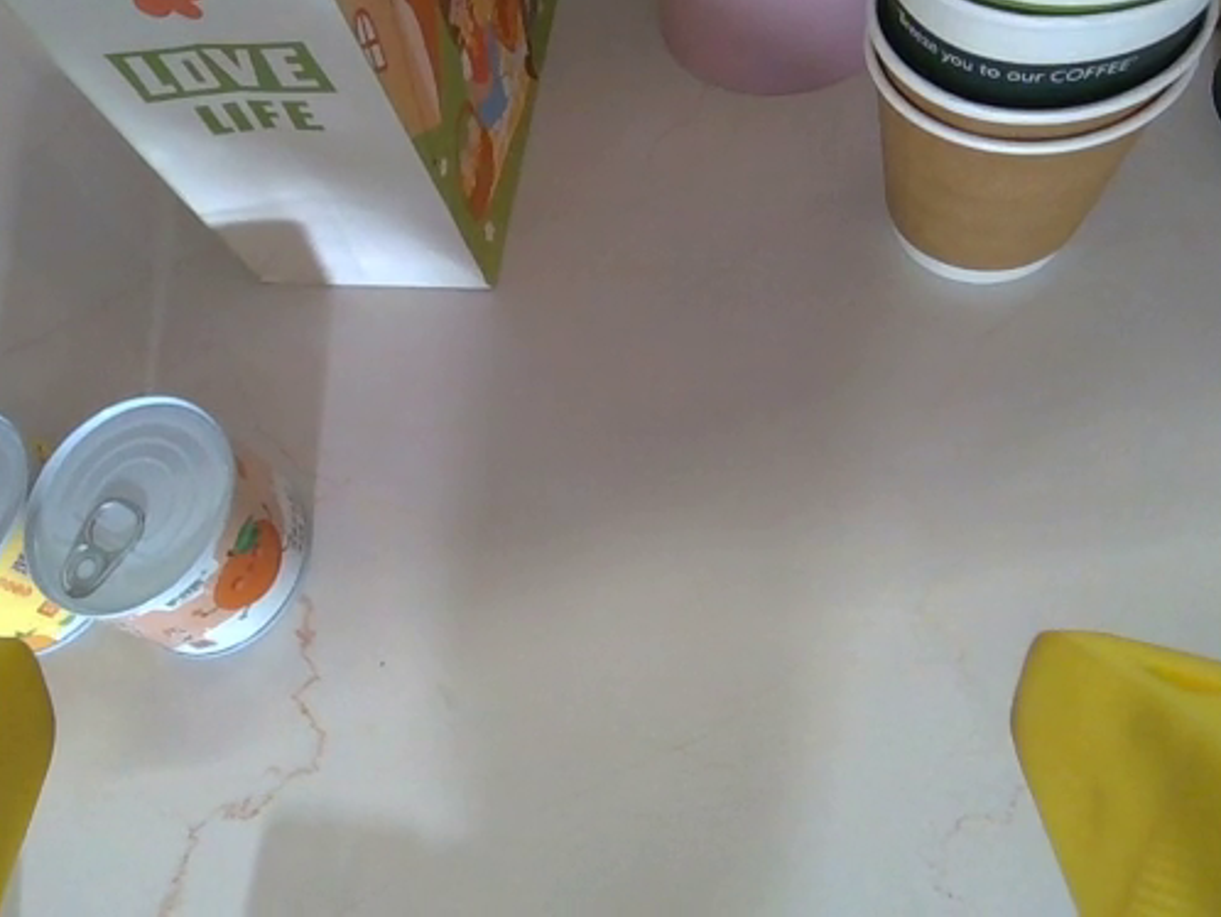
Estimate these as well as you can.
**Turning the camera which way, right or left, would fail to move the small tin at column 165, row 535 toward the centre of the frame?**
Right

**Sharing only one half of the picture, left or right, which half would mostly leave out the small tin at column 165, row 535?**
Right

